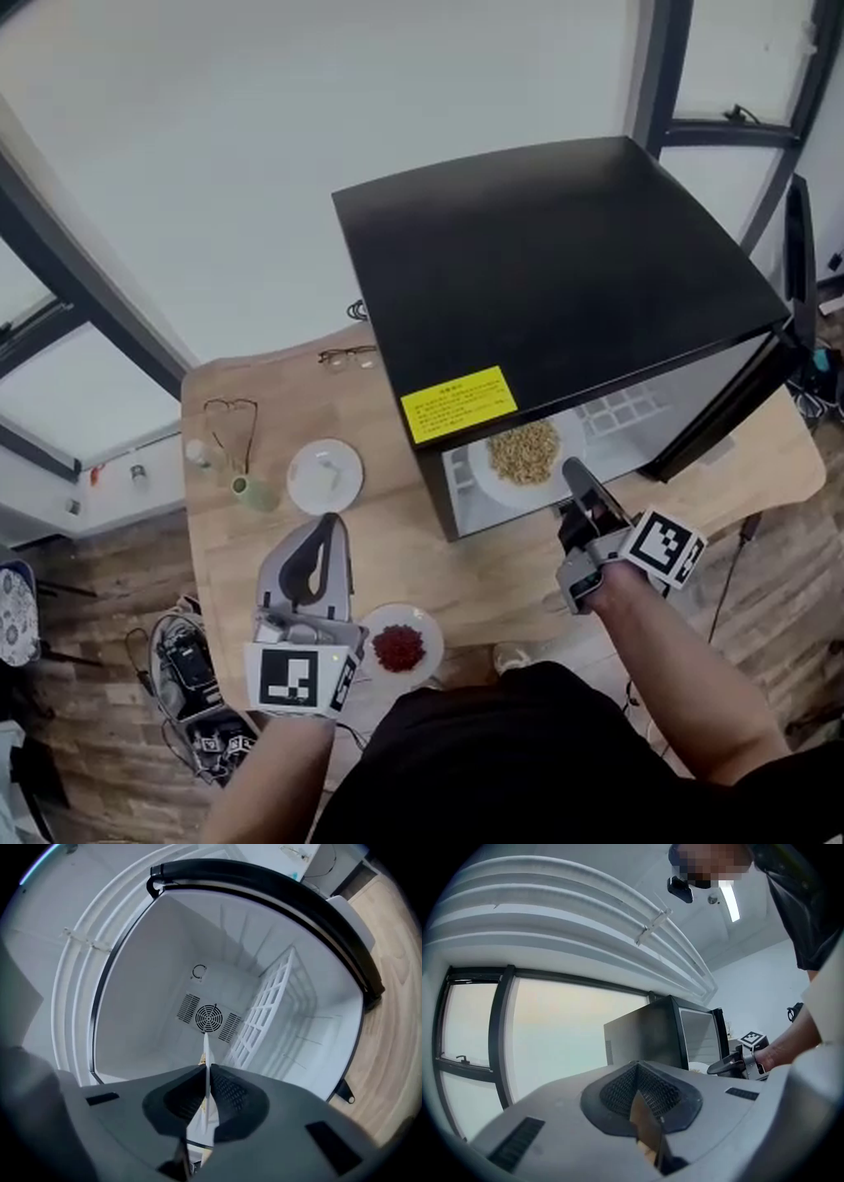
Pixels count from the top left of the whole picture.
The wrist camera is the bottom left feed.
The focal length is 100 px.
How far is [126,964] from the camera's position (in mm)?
118

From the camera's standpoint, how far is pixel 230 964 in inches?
10.82

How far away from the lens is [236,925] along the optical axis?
0.141m

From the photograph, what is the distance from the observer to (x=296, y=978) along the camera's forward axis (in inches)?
7.12

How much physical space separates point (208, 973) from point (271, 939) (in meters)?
0.202

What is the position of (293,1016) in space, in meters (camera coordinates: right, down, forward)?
(0.272, 0.009, 0.275)

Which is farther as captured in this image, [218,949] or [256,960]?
[218,949]

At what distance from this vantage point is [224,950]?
22.7 cm

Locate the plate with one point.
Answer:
[208,1057]

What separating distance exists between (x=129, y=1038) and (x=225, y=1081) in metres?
0.225

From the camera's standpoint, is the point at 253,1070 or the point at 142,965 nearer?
the point at 142,965

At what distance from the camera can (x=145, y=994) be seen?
7.54 inches

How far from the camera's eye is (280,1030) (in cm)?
29.0

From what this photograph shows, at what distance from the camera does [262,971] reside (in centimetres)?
22.9

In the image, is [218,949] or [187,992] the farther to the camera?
[187,992]

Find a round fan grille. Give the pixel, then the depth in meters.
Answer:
[208, 1017], 0.303 meters

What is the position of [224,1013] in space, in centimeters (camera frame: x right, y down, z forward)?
(4.0, 0.1, 30.3)

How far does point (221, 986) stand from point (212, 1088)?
268mm

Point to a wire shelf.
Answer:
(265,1009)

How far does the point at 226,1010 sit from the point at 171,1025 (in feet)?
0.588
